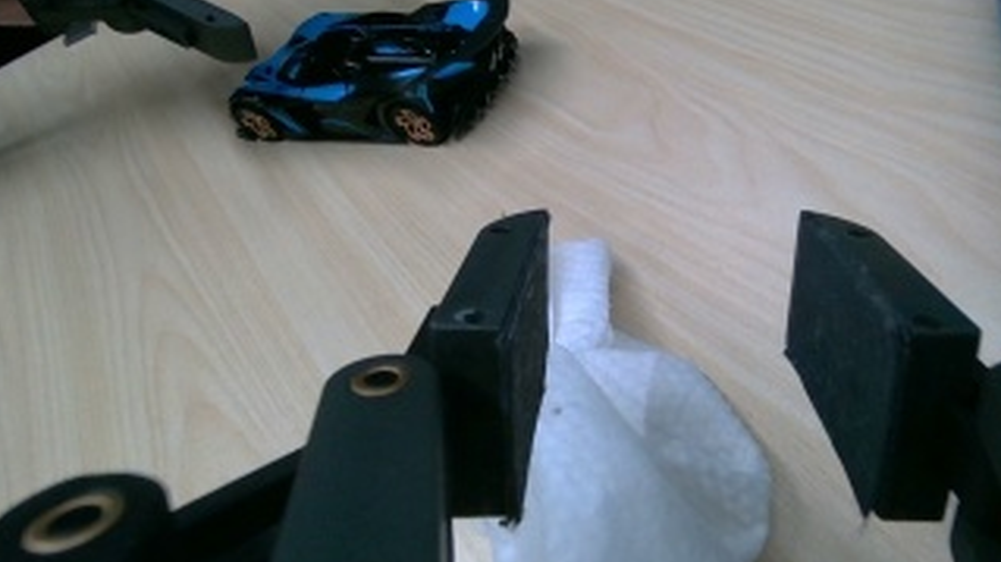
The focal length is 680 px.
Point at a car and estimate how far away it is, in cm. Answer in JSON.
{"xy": [371, 73], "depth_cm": 27.1}
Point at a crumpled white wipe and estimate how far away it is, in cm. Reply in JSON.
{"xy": [632, 463], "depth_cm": 14.0}
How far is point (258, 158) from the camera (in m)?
0.303
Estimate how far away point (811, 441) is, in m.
0.153
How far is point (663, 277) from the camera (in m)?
0.195
